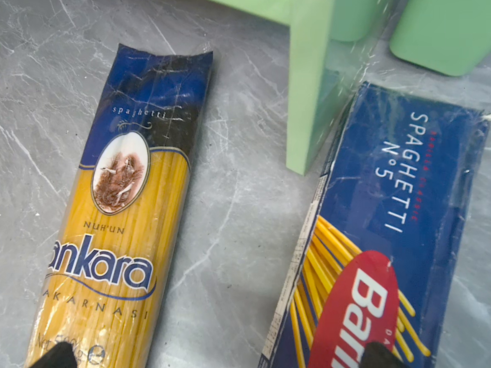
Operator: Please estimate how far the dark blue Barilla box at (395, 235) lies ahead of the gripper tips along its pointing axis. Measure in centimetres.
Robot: 5 cm
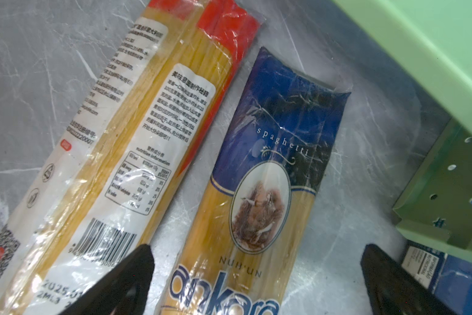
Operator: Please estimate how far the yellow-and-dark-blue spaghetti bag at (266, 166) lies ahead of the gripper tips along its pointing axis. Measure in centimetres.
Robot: 6 cm
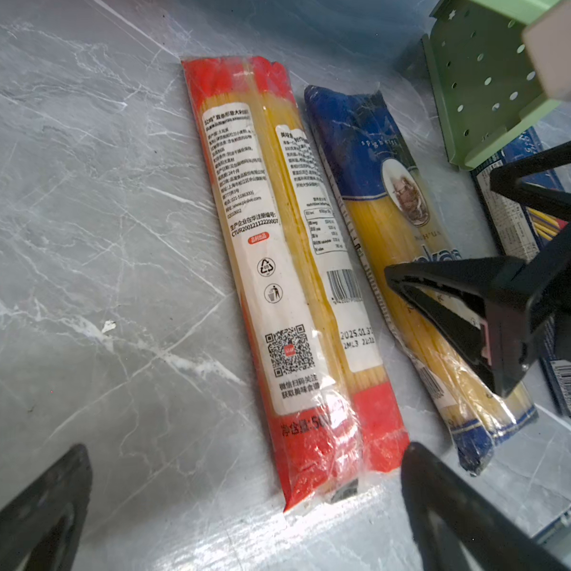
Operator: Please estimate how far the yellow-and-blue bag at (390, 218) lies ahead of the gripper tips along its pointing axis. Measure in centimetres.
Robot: 16 cm
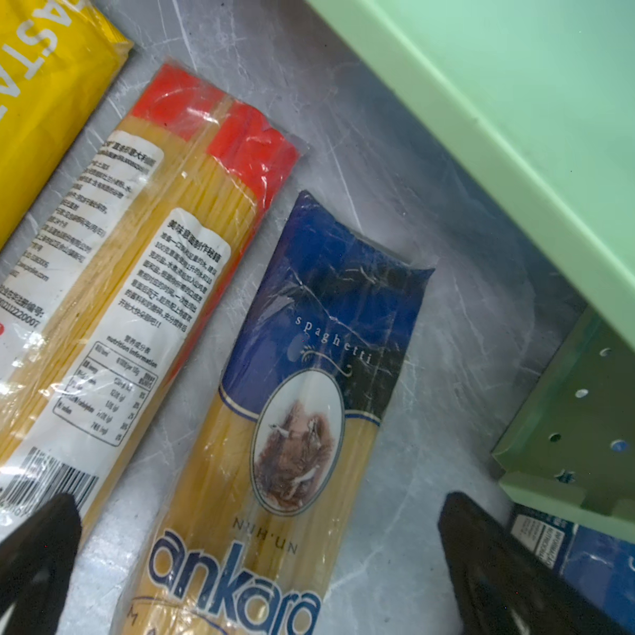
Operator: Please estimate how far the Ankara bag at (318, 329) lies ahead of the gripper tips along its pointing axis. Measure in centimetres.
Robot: 8 cm
